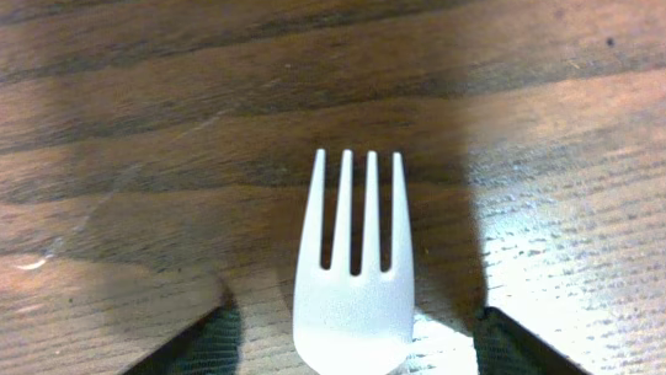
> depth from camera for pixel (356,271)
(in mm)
about 82 millimetres
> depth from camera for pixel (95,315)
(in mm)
about 97 millimetres
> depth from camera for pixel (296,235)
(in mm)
about 89 millimetres
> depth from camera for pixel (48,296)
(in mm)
about 96 millimetres
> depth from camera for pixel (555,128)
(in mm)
about 79 millimetres
